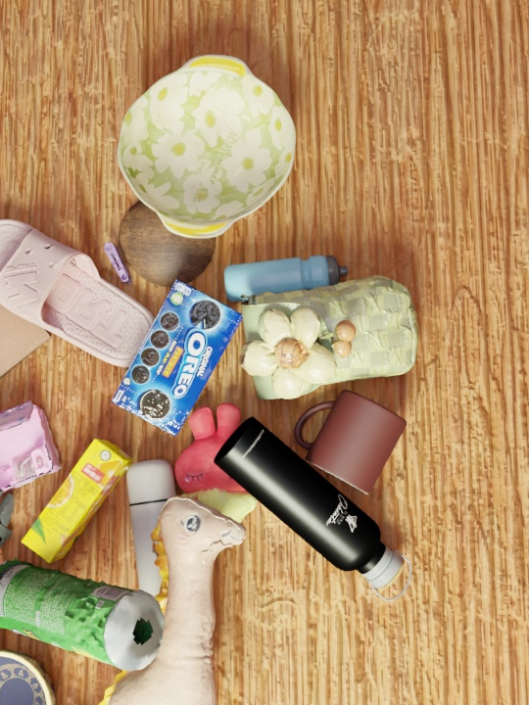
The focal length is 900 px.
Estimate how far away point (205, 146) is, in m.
0.951
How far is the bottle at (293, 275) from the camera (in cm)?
96.5
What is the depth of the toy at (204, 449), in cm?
94.6
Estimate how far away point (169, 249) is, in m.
0.989
